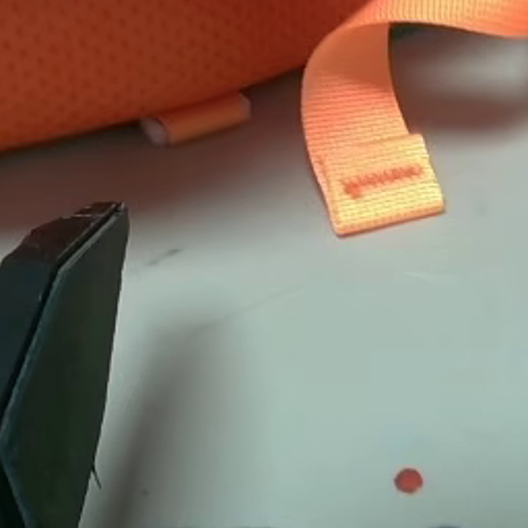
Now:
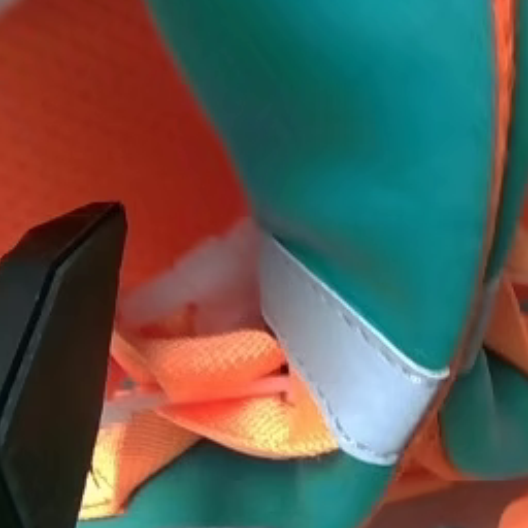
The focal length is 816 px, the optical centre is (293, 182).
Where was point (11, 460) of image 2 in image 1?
on the gripper
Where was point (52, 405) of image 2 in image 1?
on the gripper
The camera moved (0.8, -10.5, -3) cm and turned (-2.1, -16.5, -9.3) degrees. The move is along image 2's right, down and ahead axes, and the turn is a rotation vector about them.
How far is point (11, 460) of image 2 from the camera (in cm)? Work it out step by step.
Same point in image 1: it moves with the camera, so can't triangulate
Depth ≈ 7.7 cm
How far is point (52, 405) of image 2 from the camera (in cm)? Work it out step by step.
Same point in image 1: it moves with the camera, so can't triangulate
Depth ≈ 8.9 cm
